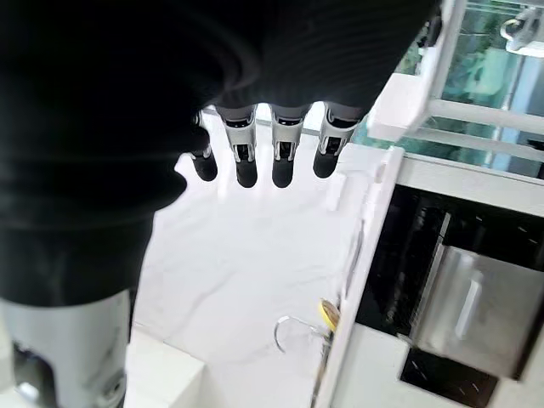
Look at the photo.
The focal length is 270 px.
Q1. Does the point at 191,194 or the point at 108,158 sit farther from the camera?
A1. point at 191,194

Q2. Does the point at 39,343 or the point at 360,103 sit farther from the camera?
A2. point at 360,103

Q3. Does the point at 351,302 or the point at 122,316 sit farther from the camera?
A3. point at 351,302

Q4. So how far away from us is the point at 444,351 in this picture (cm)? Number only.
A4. 69.2

